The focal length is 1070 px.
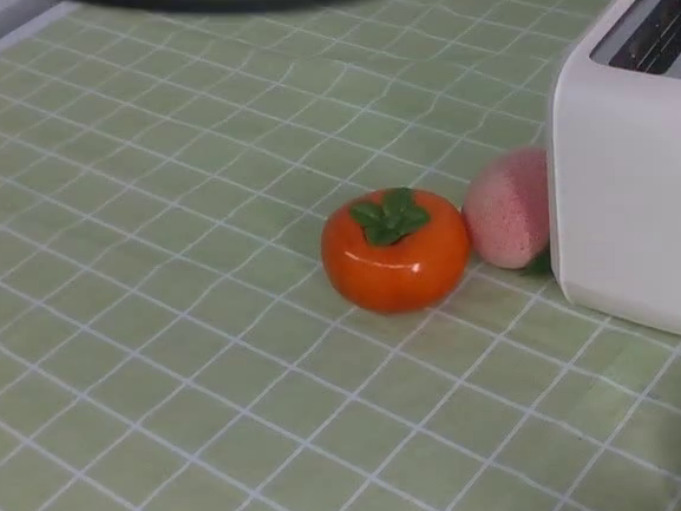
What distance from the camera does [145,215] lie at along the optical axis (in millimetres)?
819

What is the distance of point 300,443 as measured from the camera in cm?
60.5

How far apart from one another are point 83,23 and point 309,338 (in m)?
0.560

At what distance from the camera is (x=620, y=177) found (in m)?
0.524

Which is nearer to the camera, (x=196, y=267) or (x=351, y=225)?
(x=351, y=225)

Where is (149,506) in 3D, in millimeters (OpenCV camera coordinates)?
(-102, 136, 597)

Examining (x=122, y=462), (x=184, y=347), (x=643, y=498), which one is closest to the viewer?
(x=643, y=498)

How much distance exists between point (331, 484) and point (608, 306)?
182 millimetres

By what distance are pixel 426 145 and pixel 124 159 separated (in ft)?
0.804

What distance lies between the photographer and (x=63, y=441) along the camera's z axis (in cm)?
65.2

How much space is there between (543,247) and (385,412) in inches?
5.32

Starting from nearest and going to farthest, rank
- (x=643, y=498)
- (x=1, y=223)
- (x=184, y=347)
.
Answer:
1. (x=643, y=498)
2. (x=184, y=347)
3. (x=1, y=223)

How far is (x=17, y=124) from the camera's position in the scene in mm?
966

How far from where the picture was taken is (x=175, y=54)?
100.7 cm

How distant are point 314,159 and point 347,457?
303mm

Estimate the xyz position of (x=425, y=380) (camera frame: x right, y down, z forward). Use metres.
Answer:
(0.049, 0.073, 0.620)

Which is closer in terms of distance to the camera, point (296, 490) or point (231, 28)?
point (296, 490)

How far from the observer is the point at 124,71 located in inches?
39.45

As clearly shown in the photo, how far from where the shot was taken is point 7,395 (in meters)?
0.696

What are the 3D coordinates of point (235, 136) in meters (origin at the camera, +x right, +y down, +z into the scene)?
(-0.082, -0.094, 0.878)

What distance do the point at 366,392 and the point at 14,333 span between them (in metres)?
0.256

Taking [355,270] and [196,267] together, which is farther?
[196,267]

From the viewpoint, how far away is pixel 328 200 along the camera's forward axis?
30.78 inches
